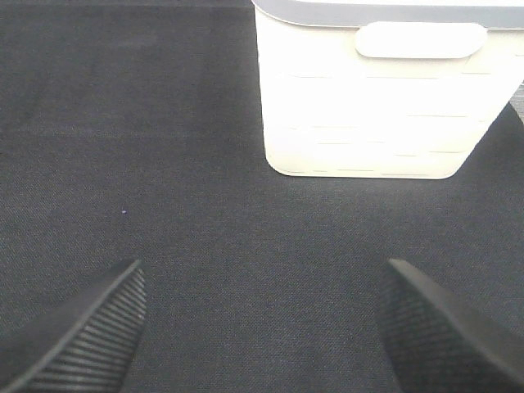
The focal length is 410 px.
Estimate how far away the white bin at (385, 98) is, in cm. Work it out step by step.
True size ≈ 21.0 cm
Edges: (260, 89), (516, 89)
Apparent size = 516 - 260 = 256 px
Depth = focal length * true size / apparent size = 410 * 21.0 / 256 = 33.6 cm
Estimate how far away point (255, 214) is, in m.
0.42
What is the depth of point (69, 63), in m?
0.58
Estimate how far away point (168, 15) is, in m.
0.66
